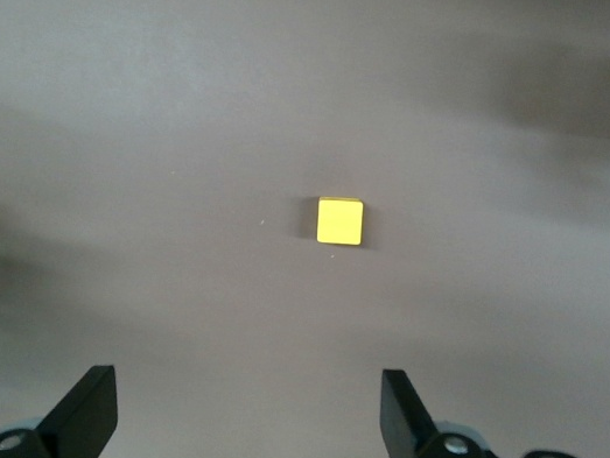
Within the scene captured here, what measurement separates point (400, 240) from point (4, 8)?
0.587 m

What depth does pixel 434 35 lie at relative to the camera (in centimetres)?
52.9

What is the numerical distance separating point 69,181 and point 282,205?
286 millimetres

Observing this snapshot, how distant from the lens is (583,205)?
55.0 centimetres

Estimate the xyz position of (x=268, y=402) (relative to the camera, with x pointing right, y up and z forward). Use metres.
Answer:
(-0.049, -0.235, 0.614)

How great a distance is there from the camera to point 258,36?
0.539 m

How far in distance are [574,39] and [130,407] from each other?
0.734 meters

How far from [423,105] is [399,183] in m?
0.097

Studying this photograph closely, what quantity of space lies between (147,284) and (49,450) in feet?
1.665

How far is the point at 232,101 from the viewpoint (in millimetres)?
553

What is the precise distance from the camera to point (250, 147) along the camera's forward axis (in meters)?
0.561

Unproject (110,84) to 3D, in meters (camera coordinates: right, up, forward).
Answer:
(-0.249, 0.185, 0.558)

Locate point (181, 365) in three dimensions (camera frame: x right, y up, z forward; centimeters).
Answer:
(-16.9, -18.6, 61.3)

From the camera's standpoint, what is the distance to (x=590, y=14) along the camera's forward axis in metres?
0.517

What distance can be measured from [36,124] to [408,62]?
0.482 meters

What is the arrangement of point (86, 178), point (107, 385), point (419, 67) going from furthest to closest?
point (86, 178)
point (419, 67)
point (107, 385)

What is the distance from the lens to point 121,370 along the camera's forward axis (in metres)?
0.619

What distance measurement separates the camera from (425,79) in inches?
21.14

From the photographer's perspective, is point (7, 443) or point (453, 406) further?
point (453, 406)

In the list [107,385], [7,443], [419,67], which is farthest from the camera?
[419,67]

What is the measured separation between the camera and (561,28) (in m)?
0.520

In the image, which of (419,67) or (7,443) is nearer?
(7,443)

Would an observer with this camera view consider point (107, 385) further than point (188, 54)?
No
